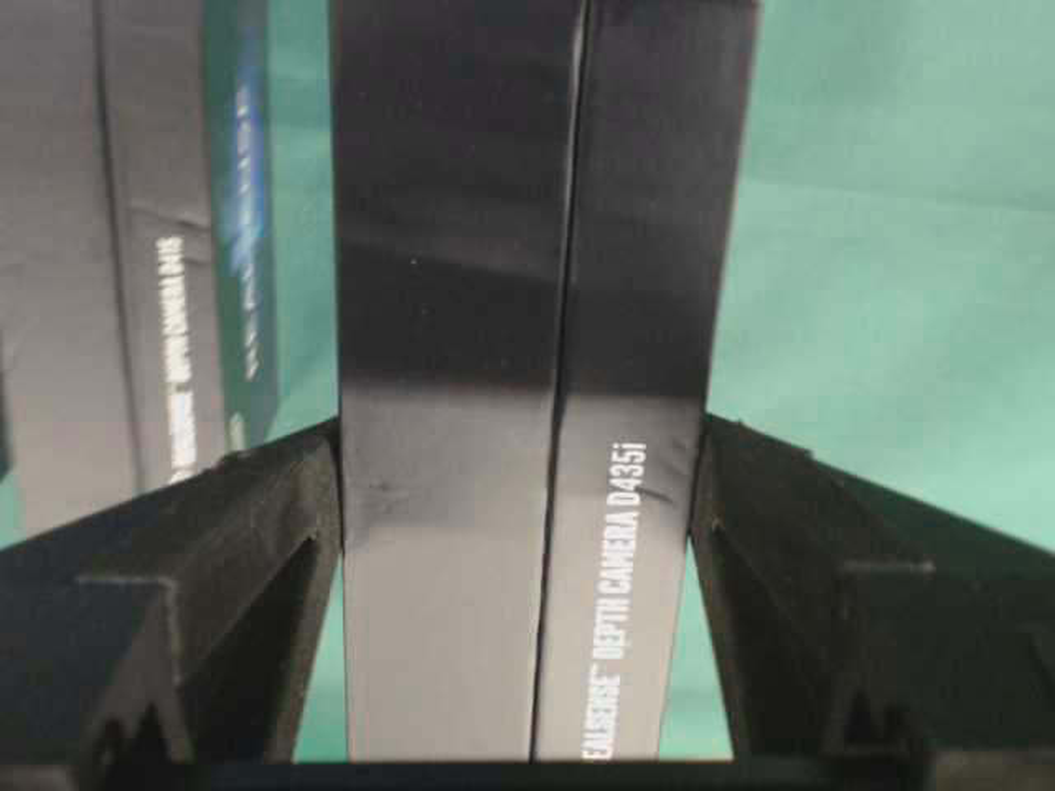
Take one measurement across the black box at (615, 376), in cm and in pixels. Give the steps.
True size ≈ 2.0 cm
Opposite edges: (561, 371), (704, 386)
Size in pixels = √((704 - 561)² + (386 - 371)²) = 144 px
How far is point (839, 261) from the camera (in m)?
0.358
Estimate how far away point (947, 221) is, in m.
0.355
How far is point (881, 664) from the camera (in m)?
0.090
